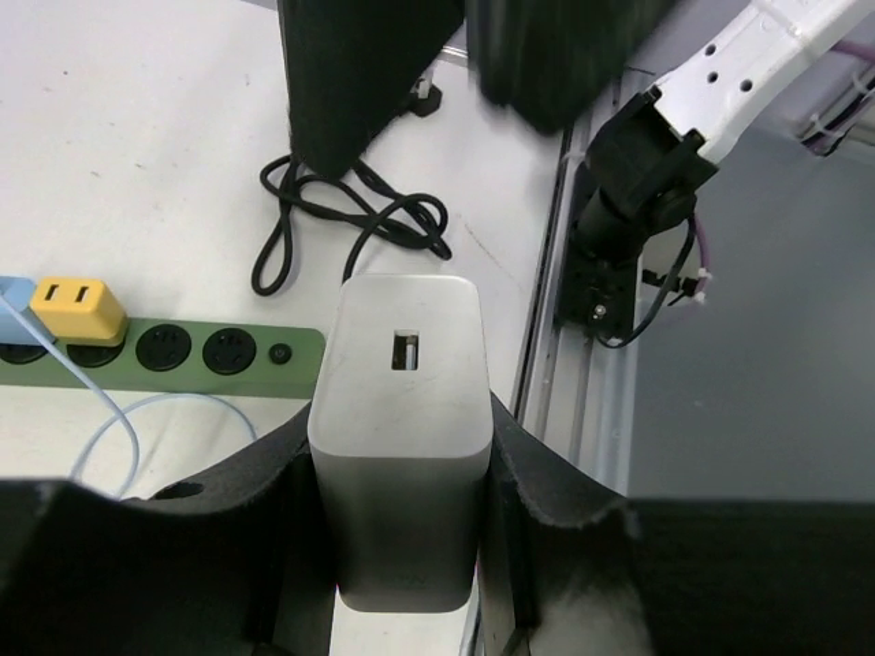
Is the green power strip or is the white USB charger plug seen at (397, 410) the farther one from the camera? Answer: green power strip
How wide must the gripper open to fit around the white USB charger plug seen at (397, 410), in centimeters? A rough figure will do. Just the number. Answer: 3
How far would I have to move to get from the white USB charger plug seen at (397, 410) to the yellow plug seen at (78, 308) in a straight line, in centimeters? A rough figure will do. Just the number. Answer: 32
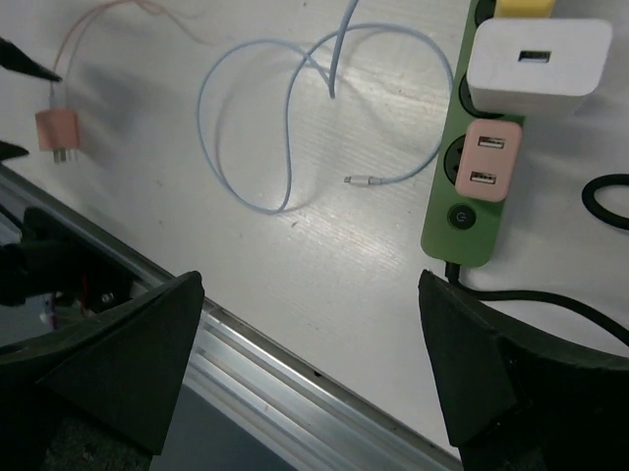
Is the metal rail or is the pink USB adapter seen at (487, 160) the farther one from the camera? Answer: metal rail
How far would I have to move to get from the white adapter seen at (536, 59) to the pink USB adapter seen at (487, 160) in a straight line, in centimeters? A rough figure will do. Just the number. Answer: 5
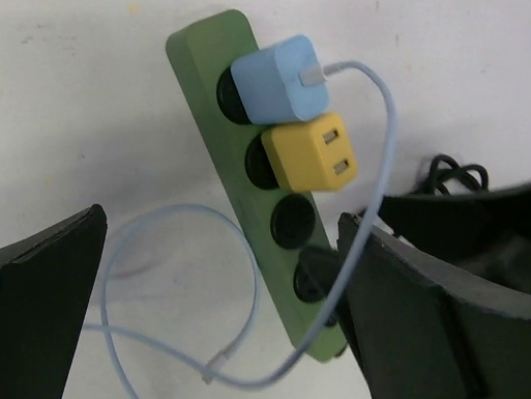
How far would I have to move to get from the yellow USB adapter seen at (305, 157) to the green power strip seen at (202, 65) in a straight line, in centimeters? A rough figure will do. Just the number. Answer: 8
